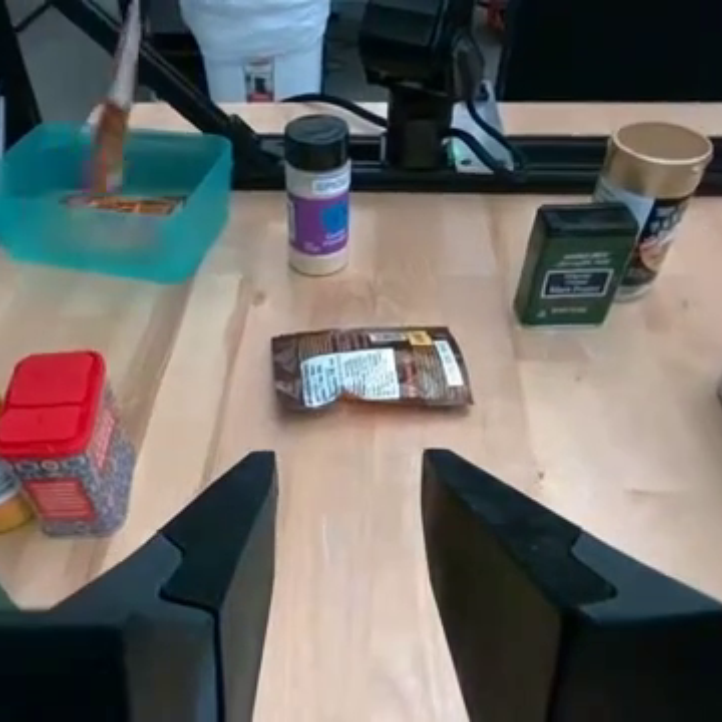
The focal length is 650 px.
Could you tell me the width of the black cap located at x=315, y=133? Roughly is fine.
42 millimeters

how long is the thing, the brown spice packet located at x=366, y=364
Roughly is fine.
122 millimeters

